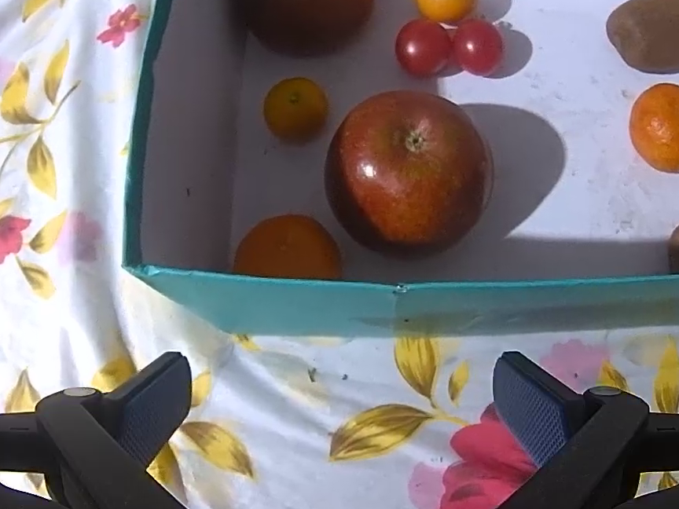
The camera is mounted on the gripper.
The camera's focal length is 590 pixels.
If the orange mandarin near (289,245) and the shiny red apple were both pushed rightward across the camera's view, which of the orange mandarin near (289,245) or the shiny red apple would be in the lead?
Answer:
The shiny red apple
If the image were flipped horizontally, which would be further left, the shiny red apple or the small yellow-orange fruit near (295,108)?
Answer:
The shiny red apple
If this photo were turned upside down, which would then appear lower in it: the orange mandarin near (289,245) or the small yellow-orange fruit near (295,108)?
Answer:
The small yellow-orange fruit
